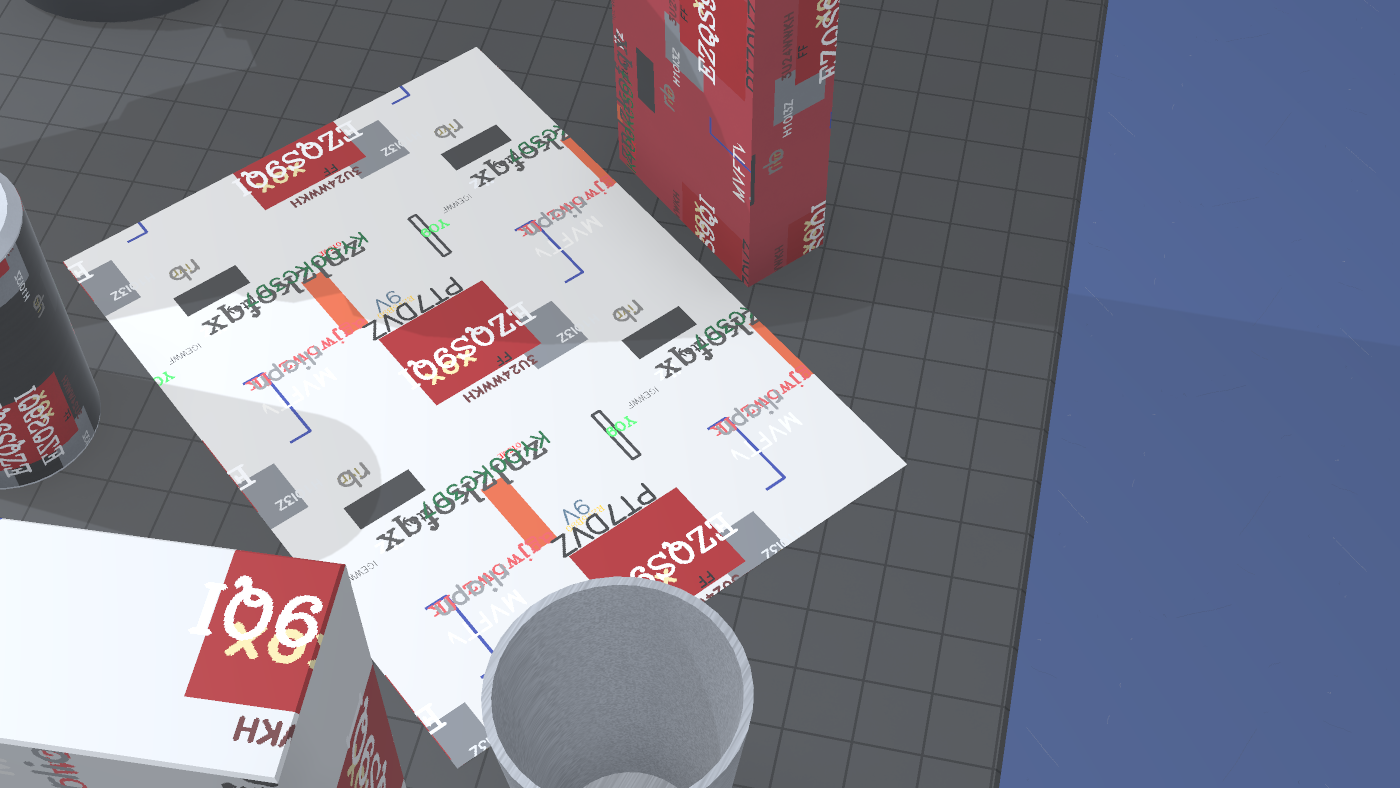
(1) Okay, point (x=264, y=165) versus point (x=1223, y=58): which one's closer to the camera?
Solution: point (x=264, y=165)
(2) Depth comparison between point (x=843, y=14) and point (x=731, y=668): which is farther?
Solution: point (x=843, y=14)
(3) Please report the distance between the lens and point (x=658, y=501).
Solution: 77.1cm
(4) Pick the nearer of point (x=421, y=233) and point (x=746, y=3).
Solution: point (x=746, y=3)
